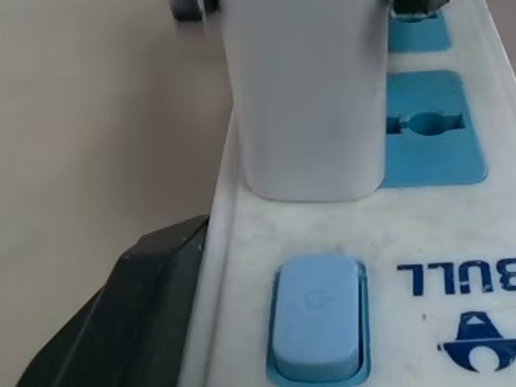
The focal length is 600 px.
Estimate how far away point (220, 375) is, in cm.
7.3
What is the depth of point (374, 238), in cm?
8.8
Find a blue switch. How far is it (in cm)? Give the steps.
Location: (317, 342)
Opposite edges: (273, 317), (364, 322)
Span in pixels = √((364 − 273)² + (322 − 317)²) = 91 px
True span ≈ 1.1 cm
Distance = focal length × true span ÷ span in pixels = 600 × 1.1 ÷ 91 = 7.3 cm
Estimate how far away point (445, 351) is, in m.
0.074
